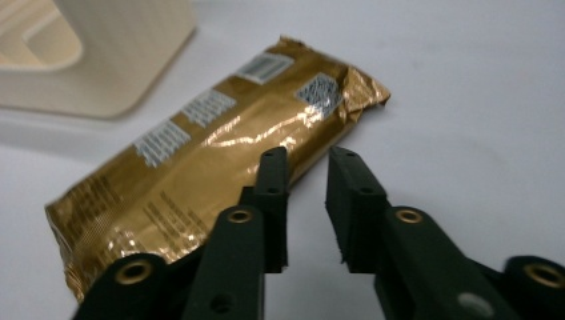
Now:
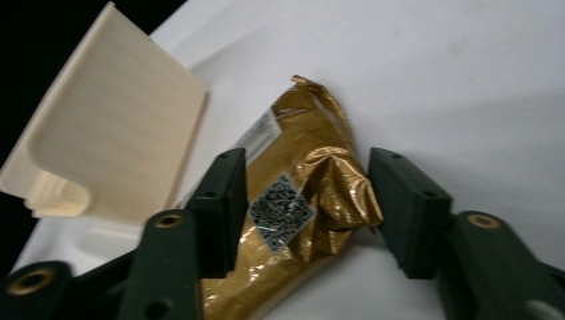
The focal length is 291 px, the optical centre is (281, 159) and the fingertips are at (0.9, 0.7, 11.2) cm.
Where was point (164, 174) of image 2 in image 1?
[146, 74]
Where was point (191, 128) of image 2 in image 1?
[176, 48]
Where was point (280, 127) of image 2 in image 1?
[292, 58]
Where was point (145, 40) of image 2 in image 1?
out of view
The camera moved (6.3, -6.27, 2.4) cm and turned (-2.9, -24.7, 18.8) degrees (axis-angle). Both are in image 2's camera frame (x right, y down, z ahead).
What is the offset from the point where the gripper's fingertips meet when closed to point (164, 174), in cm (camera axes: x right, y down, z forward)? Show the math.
Same point in image 1: (146, 74)
Lens distortion: small
Without the rotation = (146, 74) rotated by (2.9, 24.7, -18.8) degrees = (257, 92)
Parallax in x = 257 - 164 = 93 px
Pixels from centre = 257 - 281 = -24 px
Depth = (focal length * move right - pixels from centre * move ahead) / parallax = (291 * 6.3 - (-24) * 2.4) / 93 = (1833.3 - (-57.6)) / 93 = 1890.9 / 93 = 20.3 cm
Right of the camera = (x - centre x) * depth / focal length = (164 - 281) * 20.3 / 291 = -8.2 cm
Down from the camera = (y - centre y) * depth / focal length = (174 - 159) * 20.3 / 291 = 1.0 cm
Offset = (right, down, depth) - fingertips = (-8.2, 1.0, 20.3) - (0.9, 0.7, 11.2) = (-9.1, 0.3, 9.1) cm
Is that point where the fingertips would close? no
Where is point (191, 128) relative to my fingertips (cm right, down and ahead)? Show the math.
Same point in image 1: (176, 48)
Lens distortion: small
Without the rotation = (176, 48) rotated by (2.9, 24.7, -18.8) degrees = (273, 58)
Parallax in x = 273 - 191 = 82 px
Pixels from centre = 273 - 281 = -8 px
Depth = (focal length * move right - pixels from centre * move ahead) / parallax = (291 * 6.3 - (-8) * 2.4) / 82 = (1833.3 - (-19.2)) / 82 = 1852.5 / 82 = 22.6 cm
Right of the camera = (x - centre x) * depth / focal length = (191 - 281) * 22.6 / 291 = -7.0 cm
Down from the camera = (y - centre y) * depth / focal length = (128 - 159) * 22.6 / 291 = -2.4 cm
Offset = (right, down, depth) - fingertips = (-7.0, -2.4, 22.6) - (0.9, 0.7, 11.2) = (-7.9, -3.1, 11.4) cm
Is that point where the fingertips would close? no
